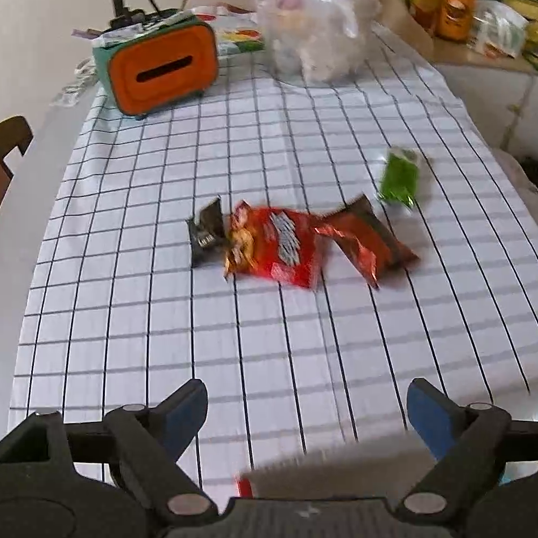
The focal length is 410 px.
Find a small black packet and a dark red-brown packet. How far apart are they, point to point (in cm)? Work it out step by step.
Small black packet: at (206, 233), depth ≈ 42.1 cm
Dark red-brown packet: at (369, 242), depth ≈ 41.2 cm
Gap in the image plane ≈ 17.3 cm
Depth gap = 42.1 − 41.2 = 0.9 cm
Straight-line distance = √(gap in the image plane² + depth gap²) = √(17.3² + 0.9²) = 17.3 cm
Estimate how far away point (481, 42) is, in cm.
73.5
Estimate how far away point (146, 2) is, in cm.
75.0
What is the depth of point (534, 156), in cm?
98.8
